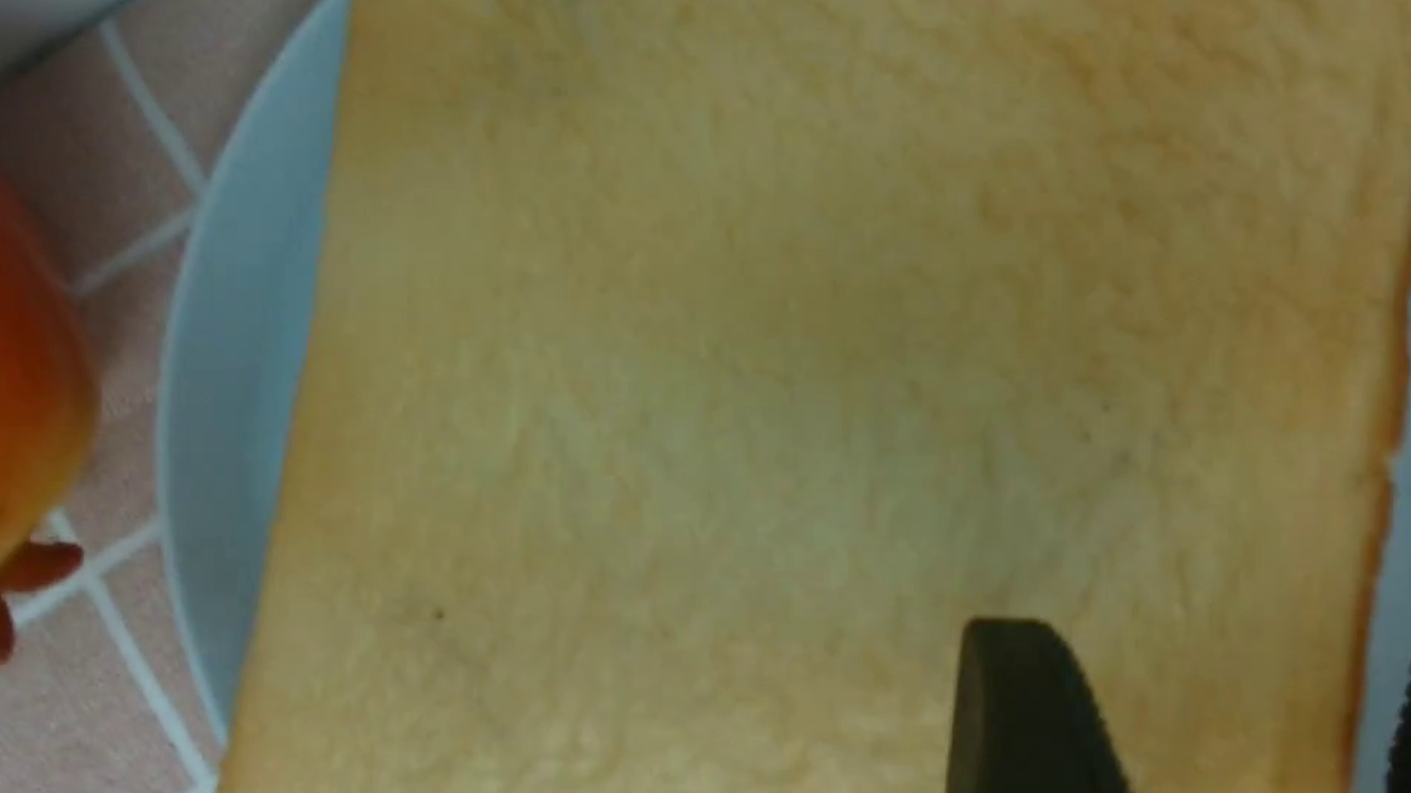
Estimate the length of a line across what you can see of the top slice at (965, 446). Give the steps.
True span ≈ 13.4 cm
Opposite edges: (303, 379), (1389, 489)
Span in pixels = √((1389 - 303)² + (489 - 379)²) = 1092 px
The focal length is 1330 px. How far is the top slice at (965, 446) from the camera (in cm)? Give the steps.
Depth = focal length · true span / span in pixels = 1330 · 13.4 / 1092 = 16.3 cm
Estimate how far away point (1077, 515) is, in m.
0.162
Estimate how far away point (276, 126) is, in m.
0.208
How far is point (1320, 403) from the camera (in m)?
0.160
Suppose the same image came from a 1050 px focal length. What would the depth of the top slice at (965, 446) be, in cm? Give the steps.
Depth = focal length · true span / span in pixels = 1050 · 13.4 / 1092 = 12.9 cm
